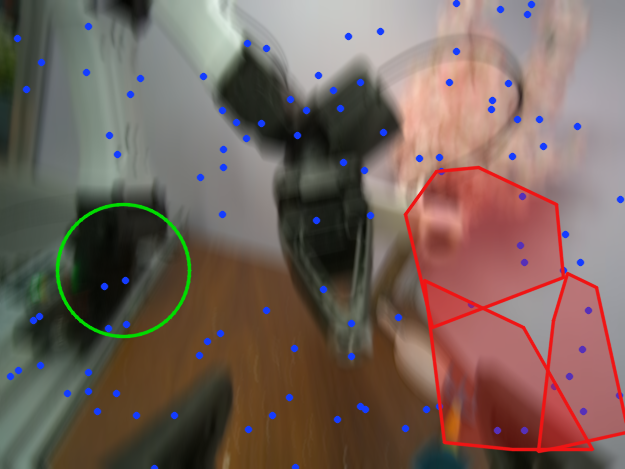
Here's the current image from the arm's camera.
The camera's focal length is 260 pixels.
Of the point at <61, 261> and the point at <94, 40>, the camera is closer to the point at <94, 40>.
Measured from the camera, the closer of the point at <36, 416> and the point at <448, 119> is the point at <36, 416>.
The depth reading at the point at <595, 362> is 43 cm.
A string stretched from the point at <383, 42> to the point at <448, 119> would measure 28 cm.
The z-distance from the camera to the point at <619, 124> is 47 cm.
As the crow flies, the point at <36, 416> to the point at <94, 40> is 37 cm.
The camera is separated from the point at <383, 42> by 62 cm.
